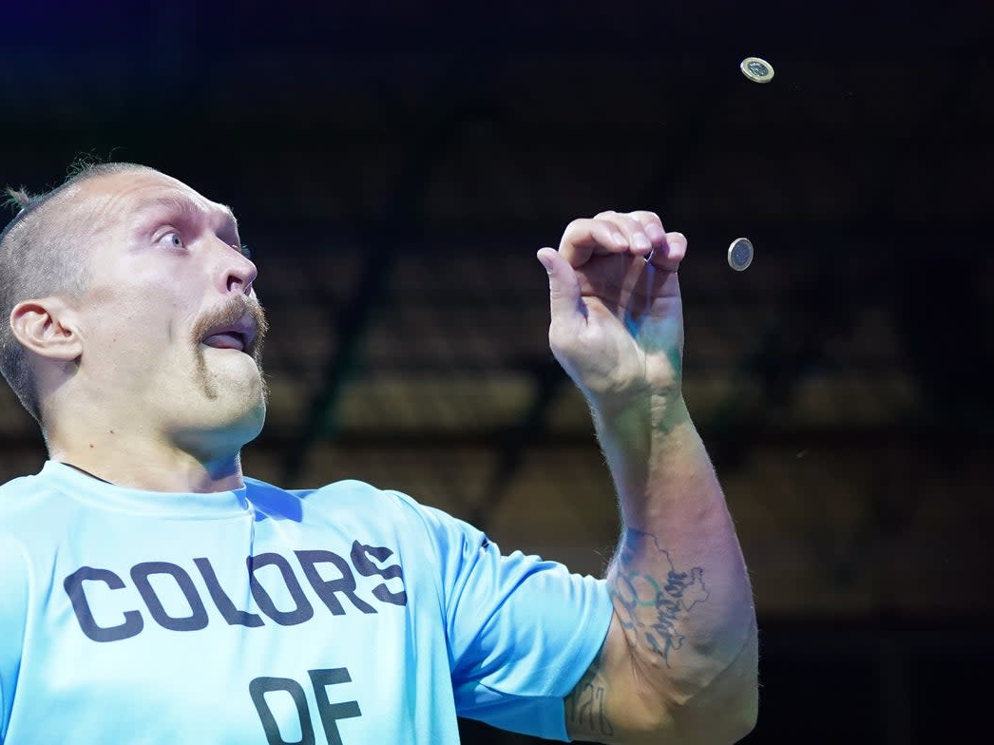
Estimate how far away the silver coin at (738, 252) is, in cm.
436.2
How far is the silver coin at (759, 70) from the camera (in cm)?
439.2
